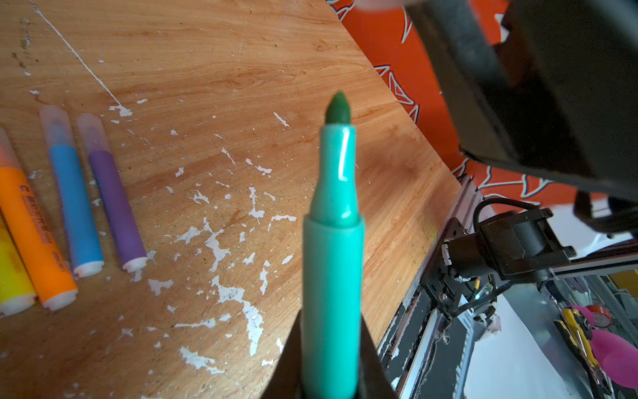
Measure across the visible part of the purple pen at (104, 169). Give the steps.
Real span ≈ 13.4 cm
Edges: (87, 113), (137, 270)
Span in the image = √((137 - 87)² + (270 - 113)²) = 165 px
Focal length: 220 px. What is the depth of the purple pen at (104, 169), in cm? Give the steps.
Depth = focal length × real span / span in the image = 220 × 13.4 / 165 = 17.9 cm
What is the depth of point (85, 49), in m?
0.226
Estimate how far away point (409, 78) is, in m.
0.622
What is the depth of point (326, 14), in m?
0.562
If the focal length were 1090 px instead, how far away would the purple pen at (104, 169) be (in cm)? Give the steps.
Depth = focal length × real span / span in the image = 1090 × 13.4 / 165 = 88.5 cm
